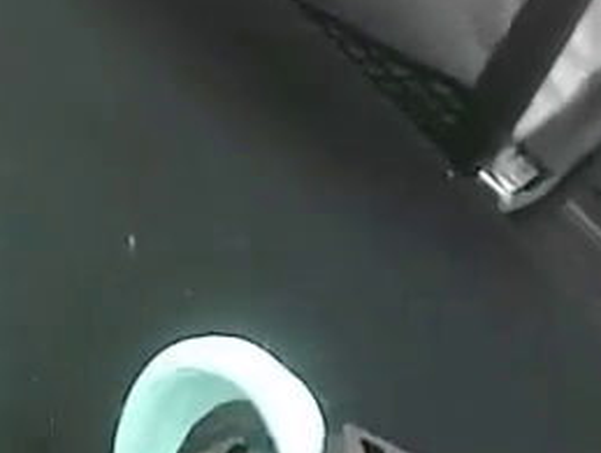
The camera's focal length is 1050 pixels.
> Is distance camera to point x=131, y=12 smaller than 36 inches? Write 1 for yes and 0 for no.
1
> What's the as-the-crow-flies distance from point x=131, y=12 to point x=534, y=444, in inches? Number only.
11.6
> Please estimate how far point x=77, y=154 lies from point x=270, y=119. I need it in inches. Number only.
4.0
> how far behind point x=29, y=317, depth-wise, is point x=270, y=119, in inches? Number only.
4.3
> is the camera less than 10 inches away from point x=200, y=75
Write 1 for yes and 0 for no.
0
